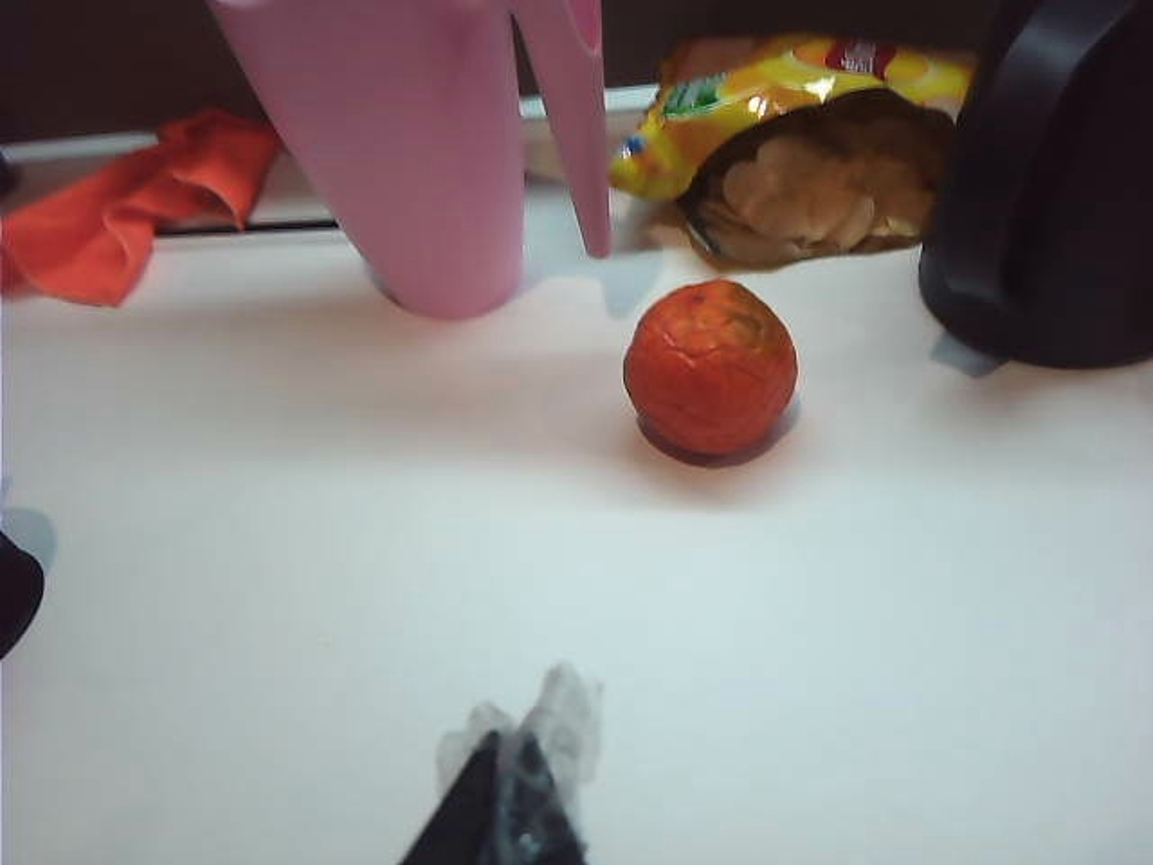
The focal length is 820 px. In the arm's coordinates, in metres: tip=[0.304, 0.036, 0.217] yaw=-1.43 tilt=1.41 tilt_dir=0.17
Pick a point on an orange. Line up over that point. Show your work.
Orange: pixel (710, 361)
Where the gripper would land: below the image
Offset right in the image ≈ 0.034 m
Offset up in the image ≈ 0.218 m
Image right, in the arm's axes = (cos(yaw), sin(yaw)) = (cos(-1.43), sin(-1.43)) = (0.140, -0.990)
Image up, in the arm's axes = (-sin(yaw), cos(yaw)) = (0.990, 0.140)
Move = offset right * image right + offset up * image up = 0.034 * (0.140, -0.990) + 0.218 * (0.990, 0.140) = (0.221, -0.003) m
New position = tip + move = (0.304, 0.036) + (0.221, -0.003) = (0.525, 0.033) m
Length of the move = sqrt(0.221^2 + (-0.003)^2) = 0.221 m
Lined up before the move (within 0.02 m)? 0.221 >= 0.02, so no
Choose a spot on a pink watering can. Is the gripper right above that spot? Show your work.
Pink watering can: pixel (386, 94)
Where the gripper would land: below the image
Offset right in the image ≈ -0.091 m
Offset up in the image ≈ 0.316 m
Image right, in the arm's axes = (cos(yaw), sin(yaw)) = (cos(-1.43), sin(-1.43)) = (0.140, -0.990)
Image up, in the arm's axes = (-sin(yaw), cos(yaw)) = (0.990, 0.140)
Move = offset right * image right + offset up * image up = -0.091 * (0.140, -0.990) + 0.316 * (0.990, 0.140) = (0.300, 0.134) m
New position = tip + move = (0.304, 0.036) + (0.300, 0.134) = (0.604, 0.170) m
Length of the move = sqrt(0.300^2 + 0.134^2) = 0.329 m
Lined up (within 0.02 m)? 0.329 >= 0.02, so no
